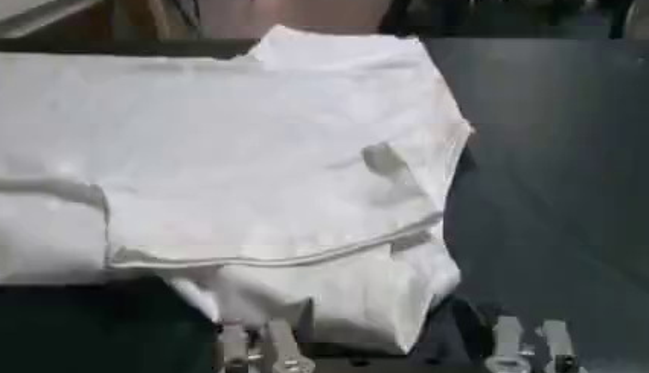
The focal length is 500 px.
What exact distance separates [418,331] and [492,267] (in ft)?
0.215

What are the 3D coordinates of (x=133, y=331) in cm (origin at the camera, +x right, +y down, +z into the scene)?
(-9.5, 7.3, 25.5)

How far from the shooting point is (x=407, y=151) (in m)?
0.363

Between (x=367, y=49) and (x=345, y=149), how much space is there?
0.766ft

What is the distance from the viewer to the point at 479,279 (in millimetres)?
261

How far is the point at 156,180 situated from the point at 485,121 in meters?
0.263

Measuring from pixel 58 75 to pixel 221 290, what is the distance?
0.441 metres

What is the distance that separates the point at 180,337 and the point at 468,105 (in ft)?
1.007

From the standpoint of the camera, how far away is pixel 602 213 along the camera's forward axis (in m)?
0.296

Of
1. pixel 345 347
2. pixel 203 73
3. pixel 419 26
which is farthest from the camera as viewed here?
pixel 419 26

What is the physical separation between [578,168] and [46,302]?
344mm

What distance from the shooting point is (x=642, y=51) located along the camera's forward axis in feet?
1.666

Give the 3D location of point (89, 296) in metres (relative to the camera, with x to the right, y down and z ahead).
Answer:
(-0.128, 0.060, 0.280)

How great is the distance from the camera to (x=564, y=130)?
38.5cm

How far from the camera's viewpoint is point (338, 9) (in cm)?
382.8

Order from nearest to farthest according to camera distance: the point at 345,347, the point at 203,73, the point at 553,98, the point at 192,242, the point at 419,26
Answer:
the point at 345,347 < the point at 192,242 < the point at 553,98 < the point at 203,73 < the point at 419,26

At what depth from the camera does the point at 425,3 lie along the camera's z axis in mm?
1485

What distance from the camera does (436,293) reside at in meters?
0.247

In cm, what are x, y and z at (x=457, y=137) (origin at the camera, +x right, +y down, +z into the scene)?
(10.0, -3.6, 36.6)

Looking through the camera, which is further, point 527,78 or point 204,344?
point 527,78

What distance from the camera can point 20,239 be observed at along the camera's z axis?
299mm

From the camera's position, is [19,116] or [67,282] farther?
[19,116]

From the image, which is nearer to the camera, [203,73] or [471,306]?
[471,306]
